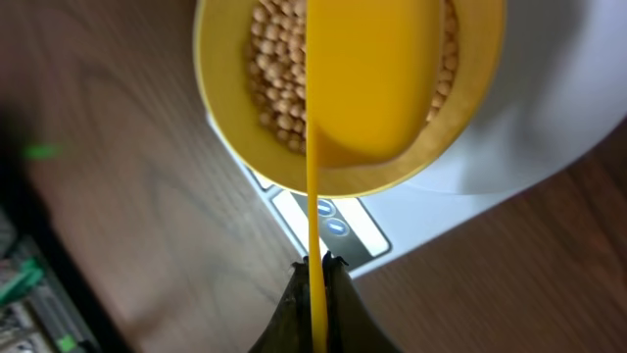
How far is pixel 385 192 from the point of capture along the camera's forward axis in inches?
7.04

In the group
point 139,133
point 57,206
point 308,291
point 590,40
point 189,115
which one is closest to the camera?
point 308,291

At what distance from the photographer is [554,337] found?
181 millimetres

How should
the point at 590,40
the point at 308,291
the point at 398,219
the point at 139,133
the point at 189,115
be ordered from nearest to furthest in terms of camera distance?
the point at 308,291 < the point at 590,40 < the point at 398,219 < the point at 189,115 < the point at 139,133

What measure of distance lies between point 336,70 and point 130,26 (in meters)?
0.238

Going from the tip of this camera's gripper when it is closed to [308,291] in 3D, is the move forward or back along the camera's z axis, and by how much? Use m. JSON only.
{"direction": "back", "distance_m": 0.024}

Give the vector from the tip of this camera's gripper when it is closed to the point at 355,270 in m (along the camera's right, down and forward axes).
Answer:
(0.028, 0.025, 0.104)

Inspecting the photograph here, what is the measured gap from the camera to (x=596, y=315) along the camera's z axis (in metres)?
0.172

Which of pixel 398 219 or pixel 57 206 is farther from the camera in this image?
pixel 57 206

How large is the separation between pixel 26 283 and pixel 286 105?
37.3cm

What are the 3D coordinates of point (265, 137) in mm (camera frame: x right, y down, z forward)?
(-21, -18, 153)

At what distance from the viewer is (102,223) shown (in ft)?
1.012

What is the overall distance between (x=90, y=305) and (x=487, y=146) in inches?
15.57

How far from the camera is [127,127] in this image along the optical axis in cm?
27.3

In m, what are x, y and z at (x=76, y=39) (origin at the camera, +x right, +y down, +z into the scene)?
(-0.205, -0.119, 0.277)

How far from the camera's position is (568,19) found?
129mm

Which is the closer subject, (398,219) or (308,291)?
(308,291)

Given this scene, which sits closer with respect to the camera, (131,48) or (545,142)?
(545,142)

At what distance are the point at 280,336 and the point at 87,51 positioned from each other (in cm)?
31.9

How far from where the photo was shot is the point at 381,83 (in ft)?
0.308

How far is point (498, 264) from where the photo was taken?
0.185 metres

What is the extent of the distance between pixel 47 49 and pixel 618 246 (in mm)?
451

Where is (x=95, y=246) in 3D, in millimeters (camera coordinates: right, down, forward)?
(-218, 72, 319)

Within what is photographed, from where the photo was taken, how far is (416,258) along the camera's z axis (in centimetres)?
20.2

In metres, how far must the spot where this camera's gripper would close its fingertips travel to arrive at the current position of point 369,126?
0.053

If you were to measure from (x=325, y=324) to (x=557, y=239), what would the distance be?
6.76 inches

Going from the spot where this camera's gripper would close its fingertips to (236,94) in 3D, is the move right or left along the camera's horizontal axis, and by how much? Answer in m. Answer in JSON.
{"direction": "left", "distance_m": 0.035}
